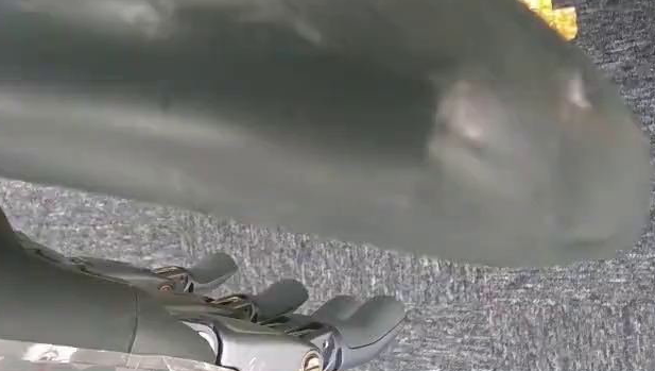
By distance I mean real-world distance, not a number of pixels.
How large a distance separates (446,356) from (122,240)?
561 mm

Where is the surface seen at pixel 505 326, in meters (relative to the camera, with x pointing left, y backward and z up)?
(-0.229, -0.618, -0.184)

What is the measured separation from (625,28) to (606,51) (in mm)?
31

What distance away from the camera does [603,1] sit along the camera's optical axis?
560 mm

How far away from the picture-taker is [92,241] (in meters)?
0.806

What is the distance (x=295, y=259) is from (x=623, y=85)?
0.471 meters

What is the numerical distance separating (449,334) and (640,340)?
21.5 centimetres

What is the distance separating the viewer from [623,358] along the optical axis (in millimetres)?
580

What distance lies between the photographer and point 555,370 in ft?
1.979

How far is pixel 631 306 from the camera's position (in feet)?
1.884

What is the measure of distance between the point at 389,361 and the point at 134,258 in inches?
18.08

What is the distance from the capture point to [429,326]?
2.119 feet

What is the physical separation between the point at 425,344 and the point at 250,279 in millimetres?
276

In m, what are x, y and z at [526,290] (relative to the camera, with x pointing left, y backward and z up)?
(-0.250, -0.608, -0.134)

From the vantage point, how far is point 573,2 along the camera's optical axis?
22.36 inches

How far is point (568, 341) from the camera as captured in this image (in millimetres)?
597

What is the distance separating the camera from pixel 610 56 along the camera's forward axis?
560 millimetres

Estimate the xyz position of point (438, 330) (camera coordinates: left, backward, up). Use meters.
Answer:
(-0.150, -0.642, -0.197)
